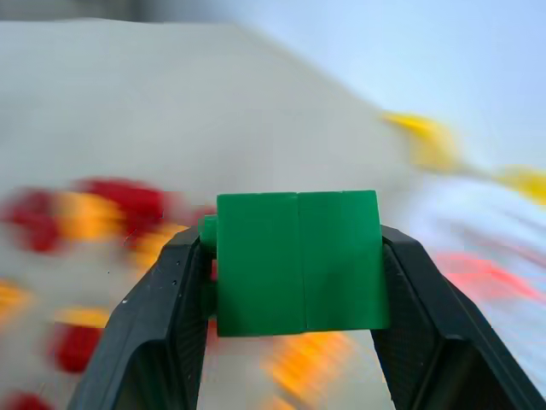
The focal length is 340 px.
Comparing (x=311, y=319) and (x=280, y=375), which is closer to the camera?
(x=311, y=319)

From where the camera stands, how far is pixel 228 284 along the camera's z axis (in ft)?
0.26

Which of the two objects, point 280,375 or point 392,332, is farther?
point 280,375

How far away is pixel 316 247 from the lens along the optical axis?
0.08 metres

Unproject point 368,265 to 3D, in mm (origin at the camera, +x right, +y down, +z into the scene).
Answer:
(24, 15, 81)

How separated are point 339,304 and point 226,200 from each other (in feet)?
0.12

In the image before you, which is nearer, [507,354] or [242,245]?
[507,354]

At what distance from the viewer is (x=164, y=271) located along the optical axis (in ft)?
0.24

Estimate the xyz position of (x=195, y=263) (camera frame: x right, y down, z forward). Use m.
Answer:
(-0.017, 0.014, 0.079)

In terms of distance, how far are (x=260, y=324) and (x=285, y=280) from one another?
0.038ft

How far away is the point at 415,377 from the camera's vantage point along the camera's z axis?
65 mm

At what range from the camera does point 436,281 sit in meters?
0.07

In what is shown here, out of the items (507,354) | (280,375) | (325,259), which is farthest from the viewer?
(280,375)

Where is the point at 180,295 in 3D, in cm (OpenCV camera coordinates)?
(-1.8, 1.8, 6.7)

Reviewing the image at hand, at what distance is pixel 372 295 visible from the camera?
7.9 centimetres

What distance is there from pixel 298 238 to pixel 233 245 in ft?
0.05

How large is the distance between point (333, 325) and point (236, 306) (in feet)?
0.07

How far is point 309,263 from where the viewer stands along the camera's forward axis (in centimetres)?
8.1

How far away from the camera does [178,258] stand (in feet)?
0.25

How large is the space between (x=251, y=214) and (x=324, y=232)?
18mm

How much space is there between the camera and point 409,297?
0.220ft

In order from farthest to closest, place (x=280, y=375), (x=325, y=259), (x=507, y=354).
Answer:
1. (x=280, y=375)
2. (x=325, y=259)
3. (x=507, y=354)

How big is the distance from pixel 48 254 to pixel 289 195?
238 millimetres
